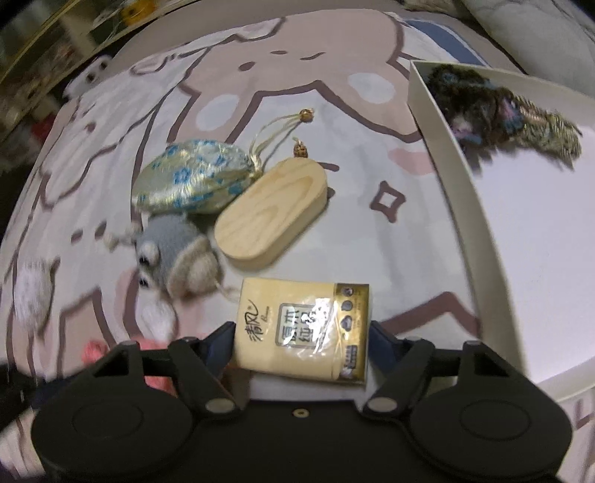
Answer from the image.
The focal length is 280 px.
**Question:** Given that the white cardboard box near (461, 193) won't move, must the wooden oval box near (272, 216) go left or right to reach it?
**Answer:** Right.

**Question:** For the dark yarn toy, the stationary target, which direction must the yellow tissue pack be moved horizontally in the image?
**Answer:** Right.

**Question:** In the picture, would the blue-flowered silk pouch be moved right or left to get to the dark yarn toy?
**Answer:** Right.

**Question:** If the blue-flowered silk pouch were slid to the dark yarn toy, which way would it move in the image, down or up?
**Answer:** Up.

